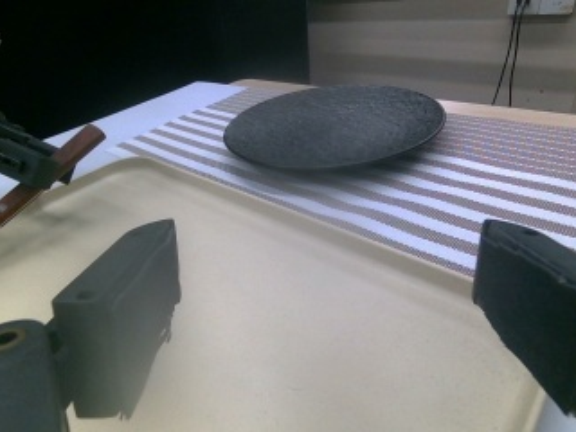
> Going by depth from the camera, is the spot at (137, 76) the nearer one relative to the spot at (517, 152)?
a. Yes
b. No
b
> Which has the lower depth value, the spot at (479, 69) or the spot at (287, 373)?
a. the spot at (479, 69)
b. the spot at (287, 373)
b
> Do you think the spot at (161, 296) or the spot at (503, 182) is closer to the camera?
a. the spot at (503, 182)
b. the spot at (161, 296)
b
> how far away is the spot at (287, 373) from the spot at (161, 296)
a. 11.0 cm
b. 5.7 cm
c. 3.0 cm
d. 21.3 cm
a
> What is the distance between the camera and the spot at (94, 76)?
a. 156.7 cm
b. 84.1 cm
b
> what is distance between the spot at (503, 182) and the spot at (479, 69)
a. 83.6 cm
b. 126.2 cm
b
